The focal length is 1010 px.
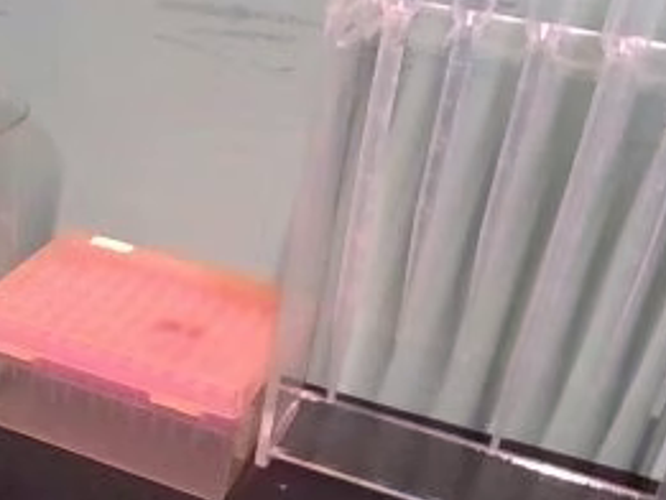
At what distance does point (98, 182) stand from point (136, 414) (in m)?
0.123

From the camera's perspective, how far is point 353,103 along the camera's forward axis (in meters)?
0.392

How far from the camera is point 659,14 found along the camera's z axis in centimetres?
36.3

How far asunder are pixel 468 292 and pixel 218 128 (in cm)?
12.2

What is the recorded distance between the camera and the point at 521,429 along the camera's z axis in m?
0.438

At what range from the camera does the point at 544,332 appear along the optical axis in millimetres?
419

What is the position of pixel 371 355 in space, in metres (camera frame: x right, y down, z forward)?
(0.015, 0.046, 0.441)

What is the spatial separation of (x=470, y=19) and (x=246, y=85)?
0.106 m

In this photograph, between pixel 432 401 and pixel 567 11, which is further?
pixel 432 401

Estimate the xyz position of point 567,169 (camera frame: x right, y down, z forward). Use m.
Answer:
(0.084, -0.029, 0.390)

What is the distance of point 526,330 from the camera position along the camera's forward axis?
418 mm

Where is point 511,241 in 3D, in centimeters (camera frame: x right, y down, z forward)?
(6.7, -0.3, 40.6)

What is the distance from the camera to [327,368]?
0.444 metres

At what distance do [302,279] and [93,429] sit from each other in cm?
10.1

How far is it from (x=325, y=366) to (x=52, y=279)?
0.125m

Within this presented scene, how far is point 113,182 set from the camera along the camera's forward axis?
1.451 ft

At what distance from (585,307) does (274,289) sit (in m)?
0.122

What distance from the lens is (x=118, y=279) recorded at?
1.345 ft

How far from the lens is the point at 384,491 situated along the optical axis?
1.304 ft
